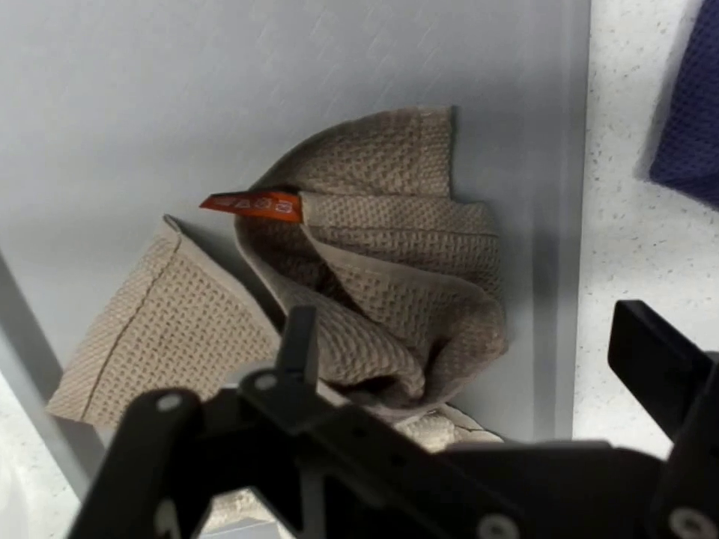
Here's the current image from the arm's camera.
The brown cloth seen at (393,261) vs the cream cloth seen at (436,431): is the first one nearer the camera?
Yes.
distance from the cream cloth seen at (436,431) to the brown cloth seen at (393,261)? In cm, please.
10.5cm.
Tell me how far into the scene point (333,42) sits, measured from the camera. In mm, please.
239mm.
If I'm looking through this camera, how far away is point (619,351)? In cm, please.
15.4cm.
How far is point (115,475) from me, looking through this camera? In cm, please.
8.6cm.
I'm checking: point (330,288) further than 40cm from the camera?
No.
